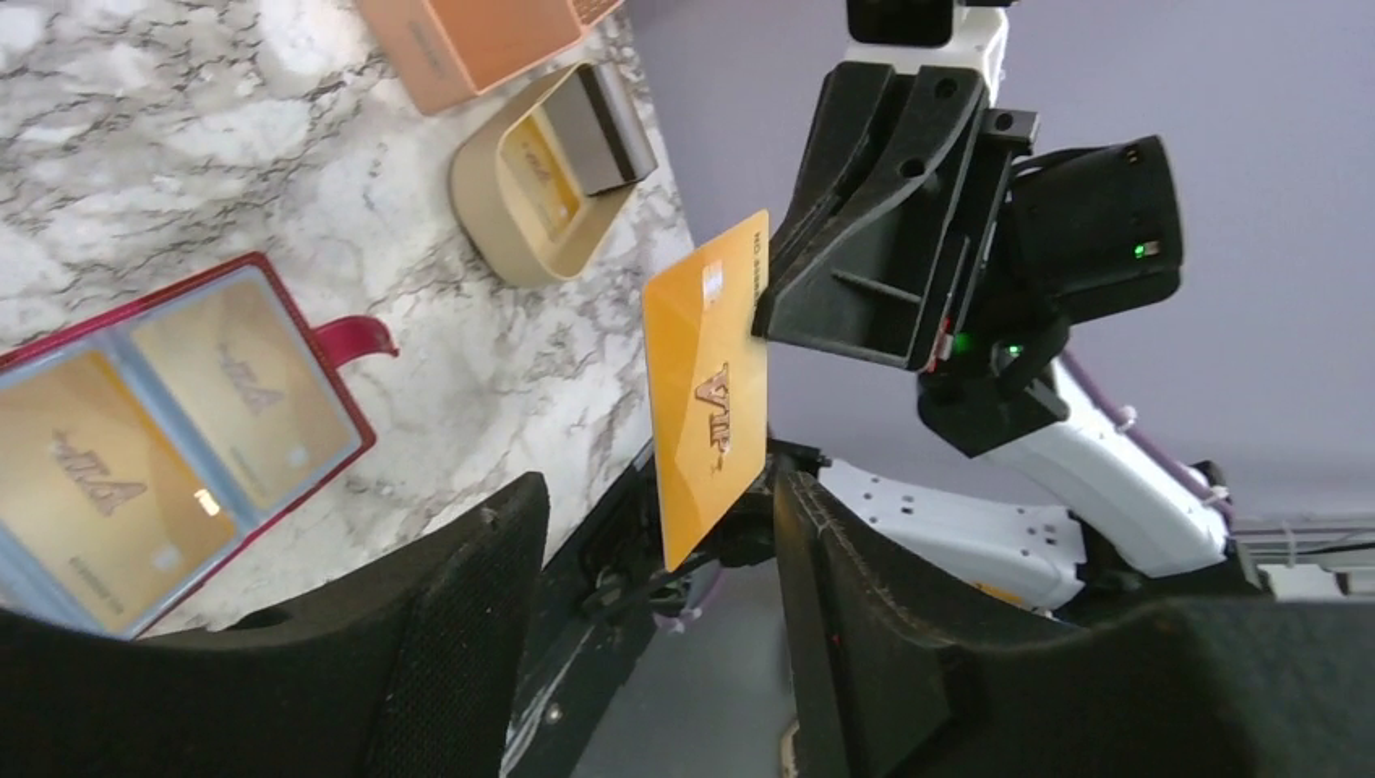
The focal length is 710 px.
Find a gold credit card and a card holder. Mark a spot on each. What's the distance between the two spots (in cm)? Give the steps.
Gold credit card: at (221, 347), depth ≈ 28.4 cm
Card holder: at (184, 422), depth ≈ 26.8 cm
Offset in the image plane ≈ 3.0 cm
Depth offset = 28.4 - 26.8 = 1.6 cm
Straight-line distance = √(offset in the image plane² + depth offset²) = √(3.0² + 1.6²) = 3.4 cm
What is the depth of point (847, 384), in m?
0.819
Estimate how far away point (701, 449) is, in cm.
18.4
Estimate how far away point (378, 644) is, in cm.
6.5
